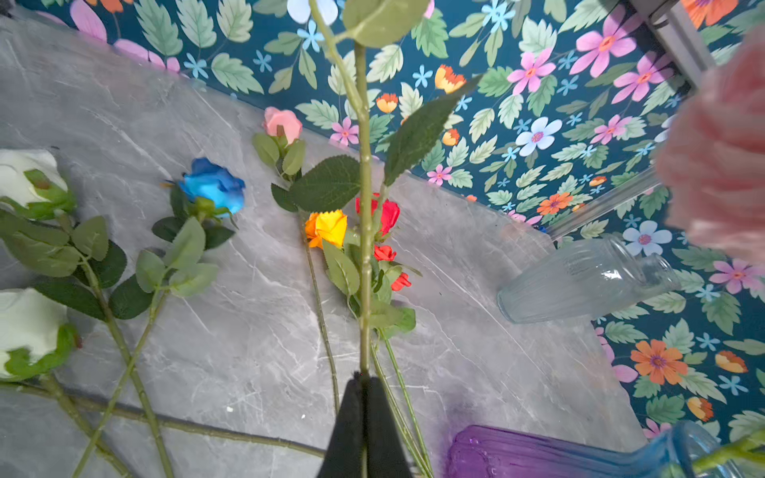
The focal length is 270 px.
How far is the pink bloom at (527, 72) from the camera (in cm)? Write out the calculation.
Real span: about 8.0 cm
Edges: (508, 75), (555, 68)
Apparent span = sqrt((555 - 508)^2 + (75 - 68)^2) = 48 px
Distance = focal length * real span / apparent span = 270 * 8.0 / 48 = 45.0 cm
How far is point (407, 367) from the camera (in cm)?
35.3
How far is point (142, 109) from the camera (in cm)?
34.0
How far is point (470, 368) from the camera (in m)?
0.405
